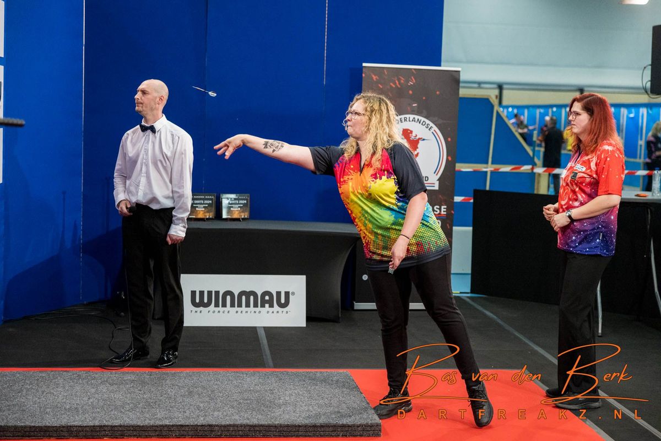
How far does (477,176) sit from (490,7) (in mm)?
4062

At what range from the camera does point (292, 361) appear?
4.12 meters

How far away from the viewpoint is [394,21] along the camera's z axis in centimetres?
576

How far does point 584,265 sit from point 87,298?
154 inches

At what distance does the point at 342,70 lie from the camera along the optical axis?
574 centimetres

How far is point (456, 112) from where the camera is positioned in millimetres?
5699

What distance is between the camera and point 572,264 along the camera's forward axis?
11.1 ft

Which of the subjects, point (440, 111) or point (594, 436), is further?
point (440, 111)

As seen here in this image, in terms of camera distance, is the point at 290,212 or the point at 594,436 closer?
the point at 594,436

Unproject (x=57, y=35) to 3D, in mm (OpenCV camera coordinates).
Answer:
(-2024, -1375, 5168)

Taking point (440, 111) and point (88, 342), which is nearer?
point (88, 342)

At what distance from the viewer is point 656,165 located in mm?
10445

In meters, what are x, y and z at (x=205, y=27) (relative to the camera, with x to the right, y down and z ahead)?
(-1.00, -1.53, 5.55)

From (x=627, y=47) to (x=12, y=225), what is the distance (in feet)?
38.6

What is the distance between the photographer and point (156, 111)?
12.8ft

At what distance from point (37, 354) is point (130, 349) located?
59 cm

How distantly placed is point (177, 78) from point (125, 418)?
11.0 feet

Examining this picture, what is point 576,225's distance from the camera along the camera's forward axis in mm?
3344

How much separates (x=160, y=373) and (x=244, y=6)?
3.24m

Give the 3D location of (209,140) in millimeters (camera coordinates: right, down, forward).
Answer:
(-982, -644, 5637)

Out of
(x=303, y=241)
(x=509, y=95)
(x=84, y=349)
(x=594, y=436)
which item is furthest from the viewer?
(x=509, y=95)

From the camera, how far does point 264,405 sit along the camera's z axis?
120 inches

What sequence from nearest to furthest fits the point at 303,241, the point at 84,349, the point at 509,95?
the point at 84,349
the point at 303,241
the point at 509,95
